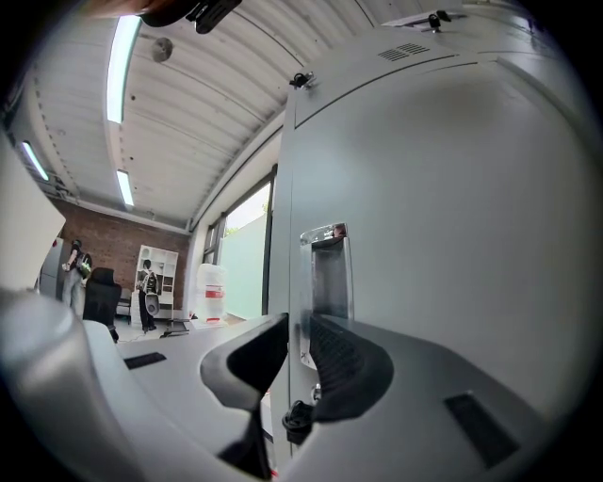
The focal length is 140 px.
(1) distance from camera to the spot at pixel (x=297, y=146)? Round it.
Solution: 16 centimetres.
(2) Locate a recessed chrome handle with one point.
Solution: (x=326, y=267)
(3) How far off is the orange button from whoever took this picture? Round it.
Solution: No orange button visible.
